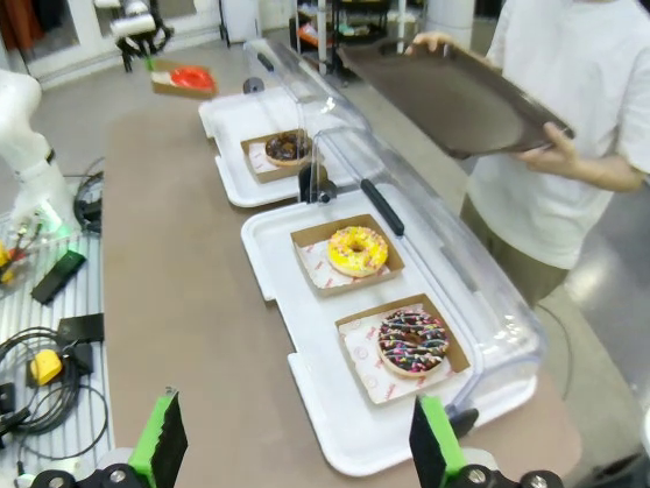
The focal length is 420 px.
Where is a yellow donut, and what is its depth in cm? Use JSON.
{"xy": [359, 250], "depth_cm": 65.5}
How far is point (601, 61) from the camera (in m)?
0.423
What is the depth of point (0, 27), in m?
2.759
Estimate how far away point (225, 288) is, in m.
0.657
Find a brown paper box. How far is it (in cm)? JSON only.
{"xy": [304, 238], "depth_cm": 68.3}
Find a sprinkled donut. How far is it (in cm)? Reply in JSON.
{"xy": [412, 338], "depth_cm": 52.6}
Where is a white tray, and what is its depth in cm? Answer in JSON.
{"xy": [364, 436], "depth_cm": 48.5}
